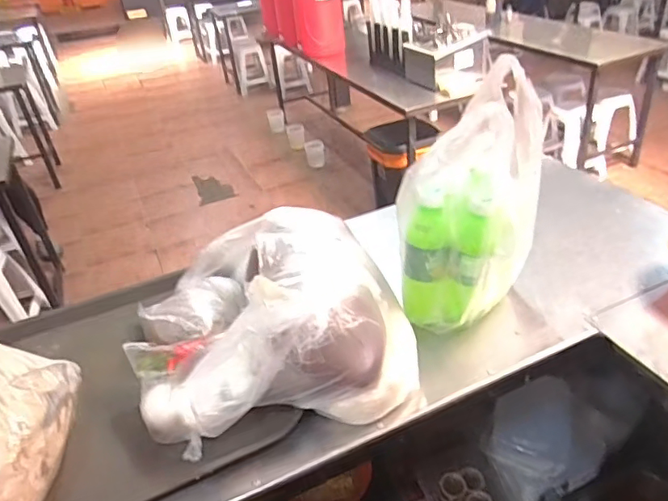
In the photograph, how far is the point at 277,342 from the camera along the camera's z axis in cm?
50.9

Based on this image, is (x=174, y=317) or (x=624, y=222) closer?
(x=174, y=317)

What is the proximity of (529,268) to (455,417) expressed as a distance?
0.394 m

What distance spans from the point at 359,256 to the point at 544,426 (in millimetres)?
499

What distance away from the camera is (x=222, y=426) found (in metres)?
0.536

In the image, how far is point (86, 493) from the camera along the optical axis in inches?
20.60

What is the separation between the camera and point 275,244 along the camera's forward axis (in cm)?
56.9

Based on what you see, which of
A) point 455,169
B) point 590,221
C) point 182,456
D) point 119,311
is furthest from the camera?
point 590,221

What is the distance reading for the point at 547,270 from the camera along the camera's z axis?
747 mm

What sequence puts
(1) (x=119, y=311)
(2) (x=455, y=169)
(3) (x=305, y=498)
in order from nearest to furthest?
(2) (x=455, y=169), (1) (x=119, y=311), (3) (x=305, y=498)

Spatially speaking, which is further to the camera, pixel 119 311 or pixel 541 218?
pixel 541 218

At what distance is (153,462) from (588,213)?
2.400 ft

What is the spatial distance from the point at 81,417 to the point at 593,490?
938mm

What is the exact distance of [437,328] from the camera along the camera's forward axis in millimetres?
659

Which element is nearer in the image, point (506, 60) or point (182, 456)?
point (182, 456)

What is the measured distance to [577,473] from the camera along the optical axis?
86.7 cm

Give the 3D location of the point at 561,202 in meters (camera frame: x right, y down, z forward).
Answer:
(0.386, -0.081, 0.883)

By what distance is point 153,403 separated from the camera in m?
0.553

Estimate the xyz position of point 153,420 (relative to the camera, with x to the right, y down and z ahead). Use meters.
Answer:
(-0.184, 0.174, 0.550)

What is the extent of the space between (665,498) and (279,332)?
82.8 centimetres

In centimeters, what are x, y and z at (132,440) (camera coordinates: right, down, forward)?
(-21.4, 20.2, 57.1)

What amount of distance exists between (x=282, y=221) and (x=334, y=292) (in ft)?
0.532

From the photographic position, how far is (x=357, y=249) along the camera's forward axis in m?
0.622
